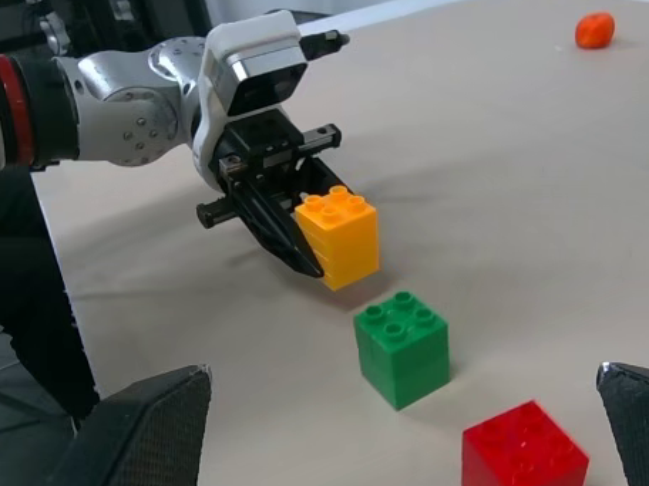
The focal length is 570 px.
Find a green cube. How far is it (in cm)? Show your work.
Pixel: (402, 336)
Edges: (382, 303), (426, 392)
Size in pixels = sqrt((426 - 382)^2 + (392 - 303)^2) = 99 px
Real size: about 4.4 cm
Distance from the camera = focal length * real size / size in pixels = 570 * 4.4 / 99 = 25.3 cm
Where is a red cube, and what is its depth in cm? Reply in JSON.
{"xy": [524, 468], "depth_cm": 18.0}
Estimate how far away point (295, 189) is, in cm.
34.2
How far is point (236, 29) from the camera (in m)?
0.27
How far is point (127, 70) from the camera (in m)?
0.33
